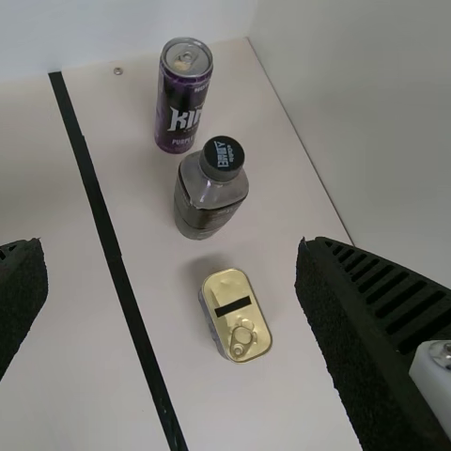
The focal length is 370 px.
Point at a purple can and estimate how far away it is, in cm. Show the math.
Position in the image: (185, 60)
Edges: (158, 94), (205, 97)
Span in the image = sqrt((205 - 158)^2 + (97 - 94)^2) = 47 px
True span: about 5.3 cm
Depth = focal length * true span / span in the image = 370 * 5.3 / 47 = 41.7 cm
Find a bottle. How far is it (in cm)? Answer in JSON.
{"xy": [212, 187], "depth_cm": 35.4}
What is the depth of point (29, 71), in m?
0.515
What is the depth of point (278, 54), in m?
0.547
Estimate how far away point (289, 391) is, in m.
0.433
